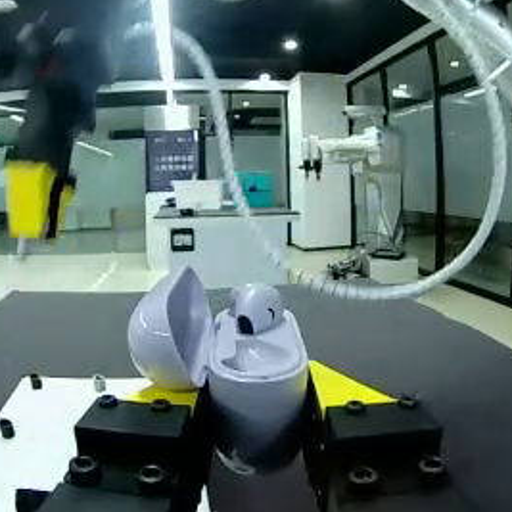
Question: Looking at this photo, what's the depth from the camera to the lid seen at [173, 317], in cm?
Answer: About 9.5 cm.

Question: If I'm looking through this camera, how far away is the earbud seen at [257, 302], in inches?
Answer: About 4.2 in.

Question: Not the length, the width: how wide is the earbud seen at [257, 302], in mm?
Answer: About 13 mm.

